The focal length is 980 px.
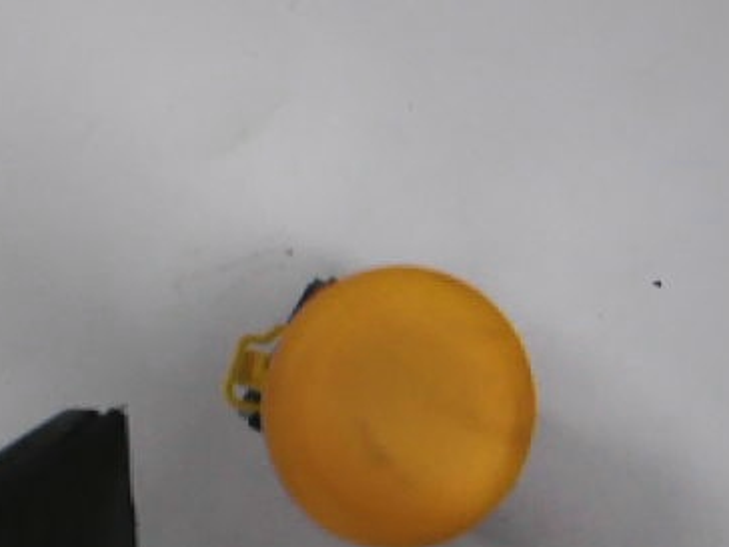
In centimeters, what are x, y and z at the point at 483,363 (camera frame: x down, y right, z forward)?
(1.3, 1.7, 13.9)

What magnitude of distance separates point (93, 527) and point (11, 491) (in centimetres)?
1.6

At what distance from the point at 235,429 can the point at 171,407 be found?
1.3 centimetres

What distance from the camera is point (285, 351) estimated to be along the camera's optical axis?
13.9cm

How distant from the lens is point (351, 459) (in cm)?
13.6

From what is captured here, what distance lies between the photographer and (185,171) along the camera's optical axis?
0.687 feet

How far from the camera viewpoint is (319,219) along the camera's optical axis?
0.212m

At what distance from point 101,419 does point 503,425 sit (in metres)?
0.056

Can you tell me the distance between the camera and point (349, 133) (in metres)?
0.214

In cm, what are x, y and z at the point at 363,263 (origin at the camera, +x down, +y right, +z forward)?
(-0.2, 0.0, 21.2)

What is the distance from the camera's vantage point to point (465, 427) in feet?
0.452

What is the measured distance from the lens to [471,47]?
8.64 inches

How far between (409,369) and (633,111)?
113 millimetres

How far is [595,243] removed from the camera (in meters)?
0.219

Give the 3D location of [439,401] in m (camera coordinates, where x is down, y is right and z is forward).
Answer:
(0.018, 0.011, 0.138)

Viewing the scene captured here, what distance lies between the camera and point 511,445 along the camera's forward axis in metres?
0.139

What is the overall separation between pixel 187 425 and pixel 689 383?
4.32 inches
